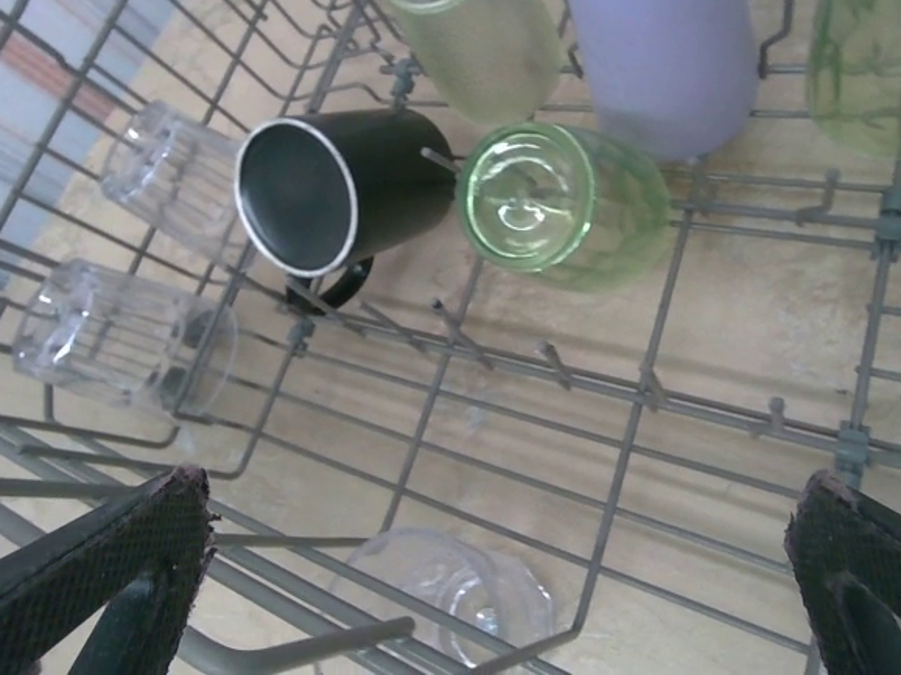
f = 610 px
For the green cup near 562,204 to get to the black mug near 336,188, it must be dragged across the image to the left.
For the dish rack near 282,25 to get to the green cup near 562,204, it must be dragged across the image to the right.
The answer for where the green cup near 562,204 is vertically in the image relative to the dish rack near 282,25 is down.
